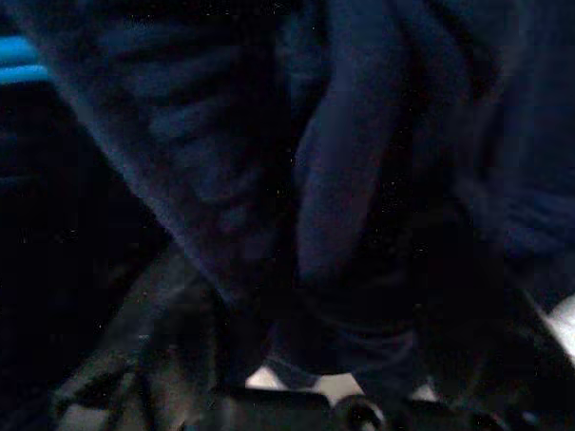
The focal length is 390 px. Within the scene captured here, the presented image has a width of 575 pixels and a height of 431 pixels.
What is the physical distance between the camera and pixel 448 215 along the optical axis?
75 millimetres

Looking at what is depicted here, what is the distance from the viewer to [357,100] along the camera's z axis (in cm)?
6.0

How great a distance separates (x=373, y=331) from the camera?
82mm

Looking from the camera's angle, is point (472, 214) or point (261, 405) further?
point (472, 214)

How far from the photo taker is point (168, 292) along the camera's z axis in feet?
0.210

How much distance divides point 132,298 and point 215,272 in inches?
0.56

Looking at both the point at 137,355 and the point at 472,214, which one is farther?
the point at 472,214

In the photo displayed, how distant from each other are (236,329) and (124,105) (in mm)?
43

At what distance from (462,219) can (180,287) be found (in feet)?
0.178

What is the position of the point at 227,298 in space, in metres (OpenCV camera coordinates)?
(-0.011, 0.015, 0.069)

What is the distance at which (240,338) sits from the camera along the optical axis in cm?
7.4

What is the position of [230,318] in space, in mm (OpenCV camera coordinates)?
(-10, 19, 70)

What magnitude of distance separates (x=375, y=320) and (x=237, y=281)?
0.030 m

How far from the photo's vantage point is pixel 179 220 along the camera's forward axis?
6.1 cm

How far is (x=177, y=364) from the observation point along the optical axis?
60 mm

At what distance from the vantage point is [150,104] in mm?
59
